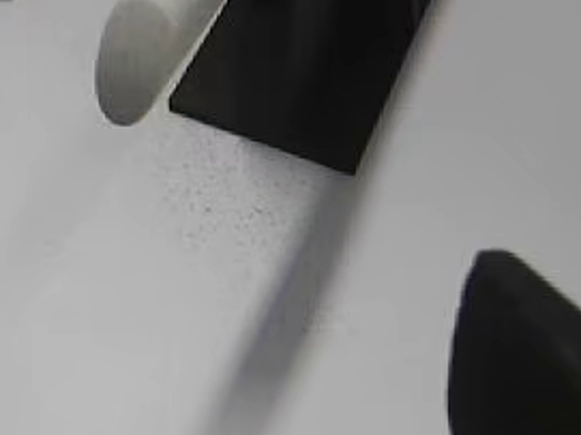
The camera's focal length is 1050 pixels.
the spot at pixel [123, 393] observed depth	347 millimetres.
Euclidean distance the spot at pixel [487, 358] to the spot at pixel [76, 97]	321 millimetres.
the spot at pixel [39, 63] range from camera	418 millimetres.
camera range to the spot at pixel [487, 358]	112 millimetres.
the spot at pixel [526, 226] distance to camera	391 millimetres.
